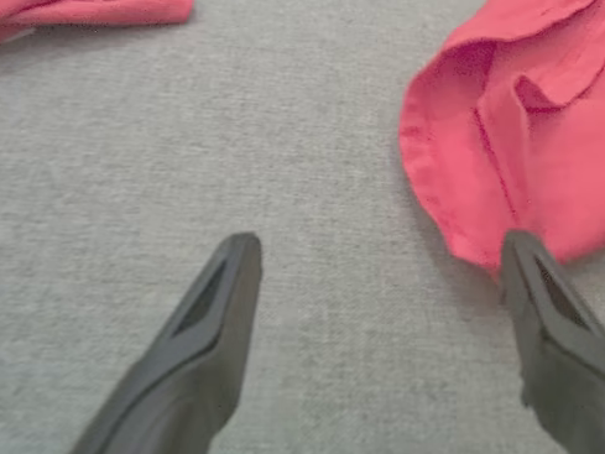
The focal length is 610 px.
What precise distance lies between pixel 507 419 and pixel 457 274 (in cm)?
4.3

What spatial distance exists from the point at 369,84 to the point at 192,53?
0.069 meters

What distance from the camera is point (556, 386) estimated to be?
0.259 feet

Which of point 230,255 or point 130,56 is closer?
point 230,255

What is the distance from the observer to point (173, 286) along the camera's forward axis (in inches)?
6.36

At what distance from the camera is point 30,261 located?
16.4cm

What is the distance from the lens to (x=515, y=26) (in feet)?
0.775

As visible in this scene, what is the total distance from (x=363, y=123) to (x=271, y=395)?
10.8cm

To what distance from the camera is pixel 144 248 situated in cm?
16.9

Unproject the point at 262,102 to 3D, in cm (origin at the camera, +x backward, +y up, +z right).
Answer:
(-21.9, 4.5, -1.4)

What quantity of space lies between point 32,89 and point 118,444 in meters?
0.173

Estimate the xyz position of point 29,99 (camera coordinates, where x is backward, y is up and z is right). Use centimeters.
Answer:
(-20.8, 4.2, -8.9)

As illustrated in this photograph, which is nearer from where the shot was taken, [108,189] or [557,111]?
[108,189]

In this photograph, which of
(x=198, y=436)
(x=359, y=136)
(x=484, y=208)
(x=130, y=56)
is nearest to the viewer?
(x=198, y=436)

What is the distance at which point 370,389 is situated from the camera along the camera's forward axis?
146 mm

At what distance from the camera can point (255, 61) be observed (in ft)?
0.783

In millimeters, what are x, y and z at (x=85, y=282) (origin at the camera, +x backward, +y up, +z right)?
(-160, -14, -54)

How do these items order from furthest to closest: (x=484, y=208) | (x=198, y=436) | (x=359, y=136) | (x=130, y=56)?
(x=130, y=56) > (x=359, y=136) > (x=484, y=208) > (x=198, y=436)

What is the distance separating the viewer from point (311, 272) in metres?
0.167

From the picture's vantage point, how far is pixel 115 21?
0.239 m

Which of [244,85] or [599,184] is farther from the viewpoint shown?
[244,85]

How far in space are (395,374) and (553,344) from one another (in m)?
0.074

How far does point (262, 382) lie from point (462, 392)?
48 mm
